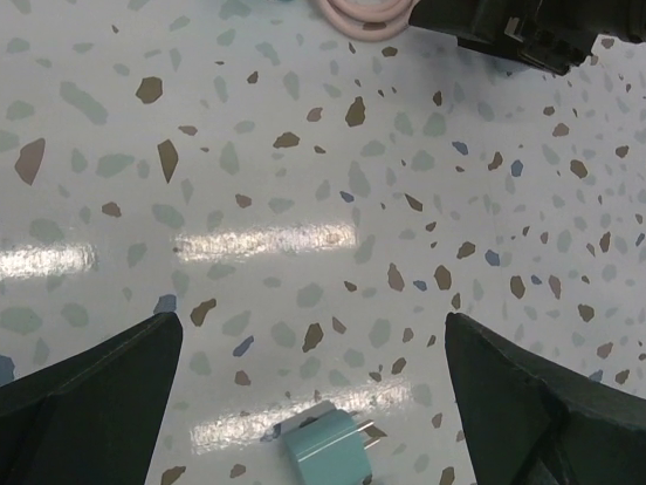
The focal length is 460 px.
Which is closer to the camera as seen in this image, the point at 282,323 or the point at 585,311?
the point at 282,323

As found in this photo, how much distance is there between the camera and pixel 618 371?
15.39 inches

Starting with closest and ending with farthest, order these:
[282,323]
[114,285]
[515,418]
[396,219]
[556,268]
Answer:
[515,418], [114,285], [282,323], [396,219], [556,268]

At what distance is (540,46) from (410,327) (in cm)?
20.1

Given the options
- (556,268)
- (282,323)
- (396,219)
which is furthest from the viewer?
(556,268)

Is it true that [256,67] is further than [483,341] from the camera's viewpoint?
Yes

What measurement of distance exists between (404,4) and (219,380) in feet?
0.995

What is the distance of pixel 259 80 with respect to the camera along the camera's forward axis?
0.312 m

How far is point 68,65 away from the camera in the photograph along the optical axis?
27.5cm

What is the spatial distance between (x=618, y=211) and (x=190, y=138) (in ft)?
1.247

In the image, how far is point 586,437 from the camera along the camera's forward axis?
0.066 metres

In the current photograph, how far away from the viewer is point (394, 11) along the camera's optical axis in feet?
1.129

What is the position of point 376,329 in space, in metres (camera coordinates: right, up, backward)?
(0.038, -0.061, -0.320)

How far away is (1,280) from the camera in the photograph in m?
0.251

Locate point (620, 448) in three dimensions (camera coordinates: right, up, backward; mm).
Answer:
(39, -27, -58)

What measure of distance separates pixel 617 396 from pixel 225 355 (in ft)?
0.783

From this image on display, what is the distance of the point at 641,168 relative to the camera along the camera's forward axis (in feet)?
1.408

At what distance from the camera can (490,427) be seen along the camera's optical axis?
106 millimetres

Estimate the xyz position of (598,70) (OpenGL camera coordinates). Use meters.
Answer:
(0.262, 0.163, -0.424)

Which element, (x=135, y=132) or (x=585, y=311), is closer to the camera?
(x=135, y=132)

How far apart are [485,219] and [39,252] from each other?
1.009ft

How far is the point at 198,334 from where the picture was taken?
28.1 centimetres

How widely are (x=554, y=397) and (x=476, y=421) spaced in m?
0.041
